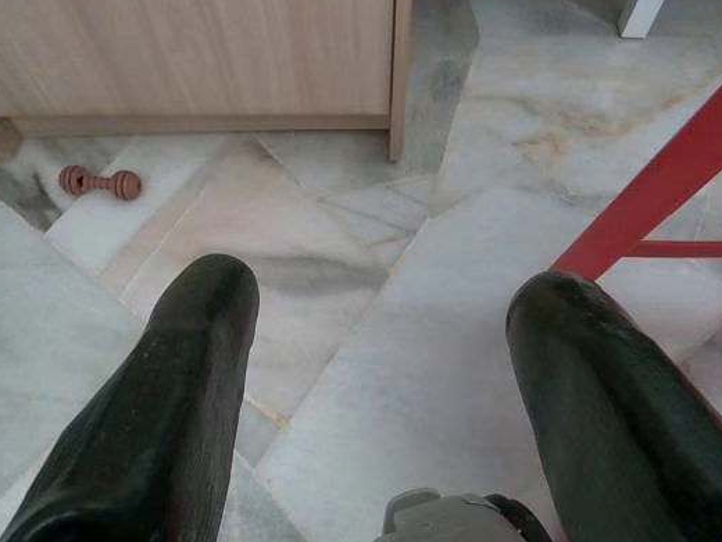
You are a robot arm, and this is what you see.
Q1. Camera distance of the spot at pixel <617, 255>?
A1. 485 millimeters

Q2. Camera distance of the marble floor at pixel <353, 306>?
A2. 702 millimeters

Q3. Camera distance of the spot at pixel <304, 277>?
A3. 724 millimeters

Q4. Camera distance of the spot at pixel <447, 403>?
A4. 642 millimeters

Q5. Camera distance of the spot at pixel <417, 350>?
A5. 674 millimeters

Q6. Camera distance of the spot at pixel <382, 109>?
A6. 724 millimeters

